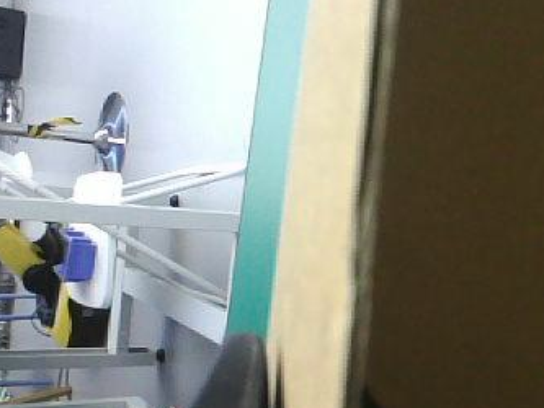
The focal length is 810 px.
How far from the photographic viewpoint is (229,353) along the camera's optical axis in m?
0.109

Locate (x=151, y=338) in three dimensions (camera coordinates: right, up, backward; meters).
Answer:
(-0.562, -0.627, -3.783)

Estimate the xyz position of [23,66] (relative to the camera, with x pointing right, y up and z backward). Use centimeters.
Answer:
(-171.0, 95.4, -557.0)

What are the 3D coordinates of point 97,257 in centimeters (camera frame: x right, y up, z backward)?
(-72.5, -22.0, -336.5)

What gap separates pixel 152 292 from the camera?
3424mm

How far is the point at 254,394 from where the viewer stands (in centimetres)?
9.8

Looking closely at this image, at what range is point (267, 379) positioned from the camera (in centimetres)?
10.9

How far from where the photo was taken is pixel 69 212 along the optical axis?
2.176m

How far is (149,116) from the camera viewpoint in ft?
12.342

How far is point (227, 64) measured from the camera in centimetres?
315.0

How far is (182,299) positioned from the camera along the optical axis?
3.222m

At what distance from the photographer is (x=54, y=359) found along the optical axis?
365.9 cm
